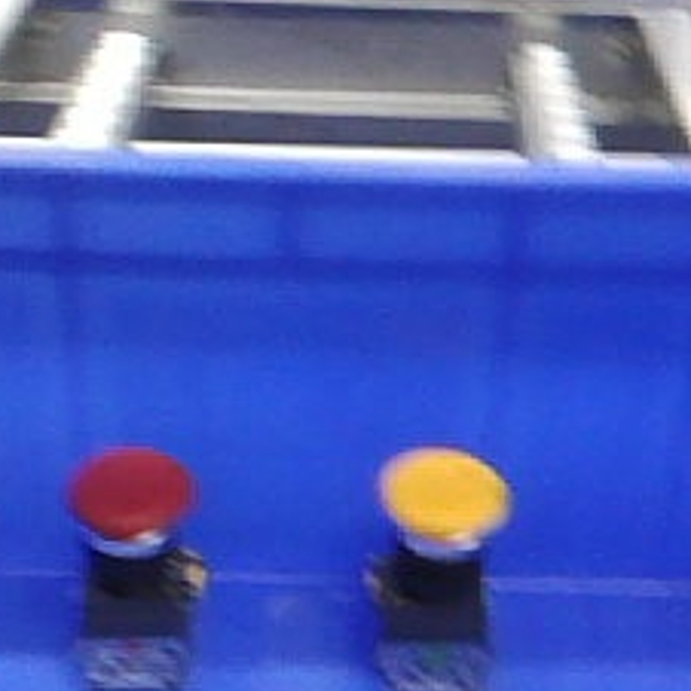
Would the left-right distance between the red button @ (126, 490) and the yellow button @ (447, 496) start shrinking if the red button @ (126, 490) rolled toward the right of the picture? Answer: yes
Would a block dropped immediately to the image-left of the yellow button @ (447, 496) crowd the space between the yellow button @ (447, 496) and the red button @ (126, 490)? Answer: yes
